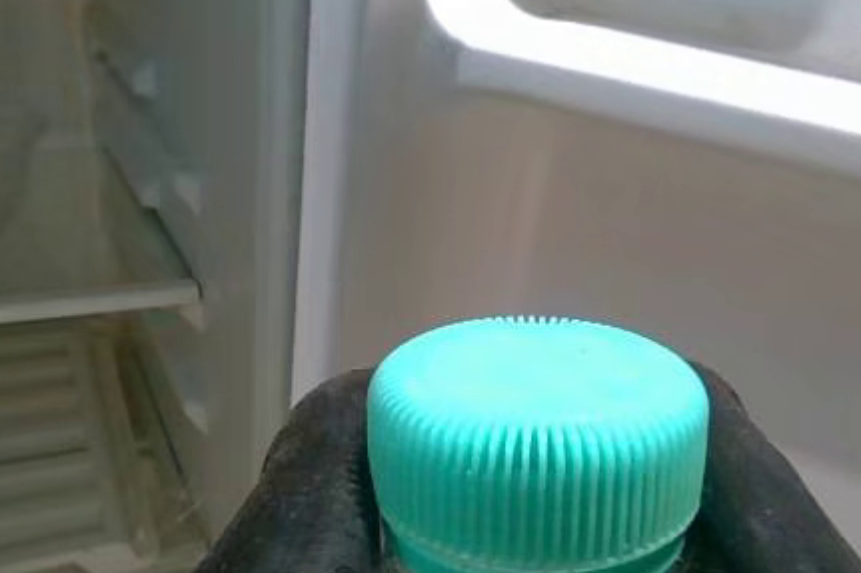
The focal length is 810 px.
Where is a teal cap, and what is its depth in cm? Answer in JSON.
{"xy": [536, 448], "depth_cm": 6.1}
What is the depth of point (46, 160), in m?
0.542
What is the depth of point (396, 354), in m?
0.076
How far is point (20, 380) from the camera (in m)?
0.532
